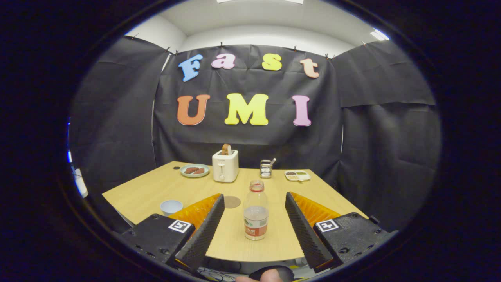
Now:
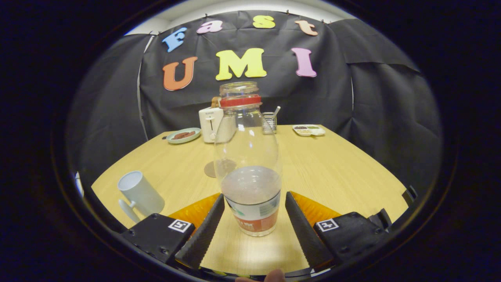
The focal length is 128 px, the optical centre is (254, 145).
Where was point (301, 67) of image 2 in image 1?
[299, 116]
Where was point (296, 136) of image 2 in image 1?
[286, 181]
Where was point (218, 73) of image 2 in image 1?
[227, 117]
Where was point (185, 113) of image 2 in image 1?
[195, 149]
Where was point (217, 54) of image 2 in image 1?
[227, 96]
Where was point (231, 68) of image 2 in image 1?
[238, 113]
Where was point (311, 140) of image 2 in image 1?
[298, 184]
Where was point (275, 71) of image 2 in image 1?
[276, 120]
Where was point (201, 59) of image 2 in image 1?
[213, 98]
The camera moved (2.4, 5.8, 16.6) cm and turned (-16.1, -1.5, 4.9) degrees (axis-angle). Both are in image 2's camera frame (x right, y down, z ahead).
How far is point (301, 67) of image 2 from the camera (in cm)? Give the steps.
Match in image 1: (299, 116)
Lens distortion: too large to triangulate
Depth ~ 66.5 cm
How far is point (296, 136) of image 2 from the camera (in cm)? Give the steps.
Match in image 1: (286, 181)
Lens distortion: too large to triangulate
Depth ~ 49.5 cm
